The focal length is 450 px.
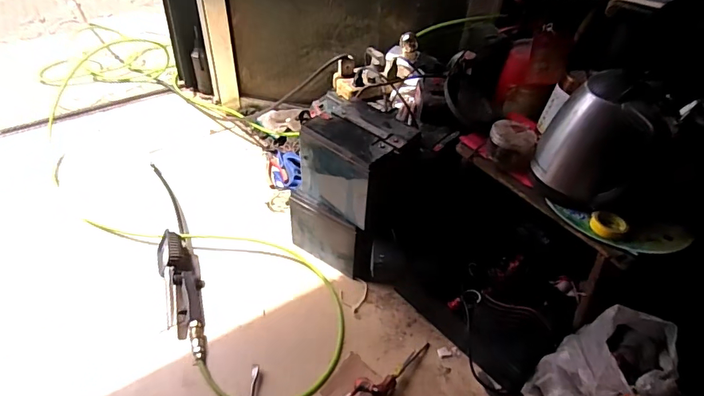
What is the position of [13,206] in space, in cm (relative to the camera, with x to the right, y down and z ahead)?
(-94.1, 2.5, 126.2)

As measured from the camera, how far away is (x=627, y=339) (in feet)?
2.83

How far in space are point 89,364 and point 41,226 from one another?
418 millimetres

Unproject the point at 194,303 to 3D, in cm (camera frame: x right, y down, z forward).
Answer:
(-32.5, 21.8, 93.7)

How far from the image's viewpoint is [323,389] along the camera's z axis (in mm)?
844

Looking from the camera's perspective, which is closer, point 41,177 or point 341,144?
point 341,144

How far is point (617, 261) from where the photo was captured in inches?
29.90

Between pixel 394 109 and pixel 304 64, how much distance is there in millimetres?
473

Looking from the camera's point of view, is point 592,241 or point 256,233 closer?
point 592,241

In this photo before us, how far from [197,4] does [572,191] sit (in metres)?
1.18

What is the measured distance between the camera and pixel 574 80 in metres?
0.87

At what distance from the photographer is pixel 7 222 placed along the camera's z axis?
1.24 meters

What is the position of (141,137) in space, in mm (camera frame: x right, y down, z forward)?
(-653, -189, 1407)

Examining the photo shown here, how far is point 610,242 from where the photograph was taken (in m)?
0.75

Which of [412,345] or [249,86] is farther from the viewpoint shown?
[249,86]

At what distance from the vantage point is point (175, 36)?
1.52m

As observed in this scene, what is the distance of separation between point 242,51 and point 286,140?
0.30 m

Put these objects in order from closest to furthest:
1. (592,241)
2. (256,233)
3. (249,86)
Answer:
(592,241), (256,233), (249,86)

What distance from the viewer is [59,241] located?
1.28 m

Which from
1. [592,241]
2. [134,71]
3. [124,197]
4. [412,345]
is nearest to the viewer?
[592,241]

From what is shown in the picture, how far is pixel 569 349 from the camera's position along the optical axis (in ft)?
2.48

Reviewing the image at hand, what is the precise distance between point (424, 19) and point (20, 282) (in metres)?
1.32

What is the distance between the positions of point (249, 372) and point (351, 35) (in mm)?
900
